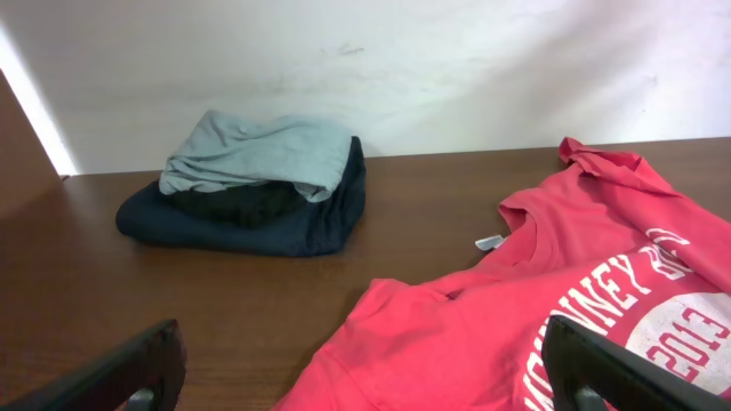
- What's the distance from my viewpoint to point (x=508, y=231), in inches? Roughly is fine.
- 16 in
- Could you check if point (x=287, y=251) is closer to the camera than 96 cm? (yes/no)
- yes
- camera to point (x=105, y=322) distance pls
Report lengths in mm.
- 340 mm
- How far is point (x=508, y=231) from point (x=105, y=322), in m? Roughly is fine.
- 0.42 m
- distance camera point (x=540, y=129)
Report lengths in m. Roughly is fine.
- 0.60 m
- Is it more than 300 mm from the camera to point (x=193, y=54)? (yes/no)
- yes
